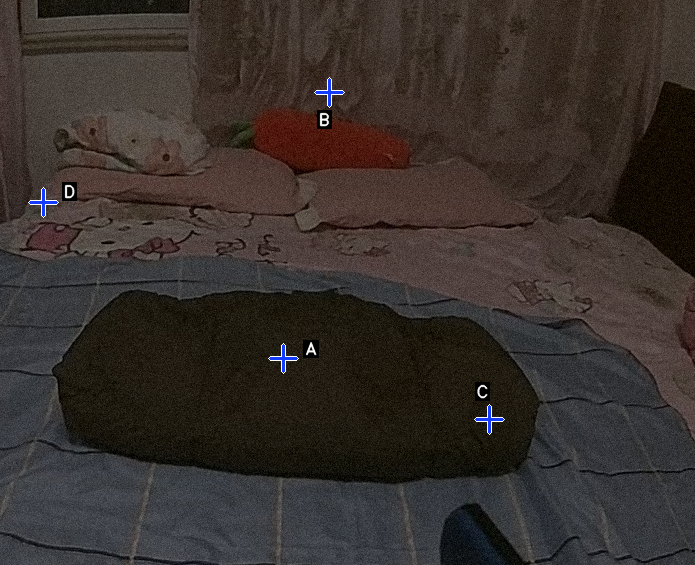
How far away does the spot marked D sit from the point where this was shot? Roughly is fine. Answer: approx. 1.41 m
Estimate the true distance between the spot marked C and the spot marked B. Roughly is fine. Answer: approx. 1.34 m
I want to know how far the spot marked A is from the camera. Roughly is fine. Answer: approx. 0.75 m
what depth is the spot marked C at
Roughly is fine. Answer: approx. 0.76 m
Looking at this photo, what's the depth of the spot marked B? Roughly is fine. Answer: approx. 1.83 m
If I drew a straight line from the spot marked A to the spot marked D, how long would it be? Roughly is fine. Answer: approx. 1.02 m
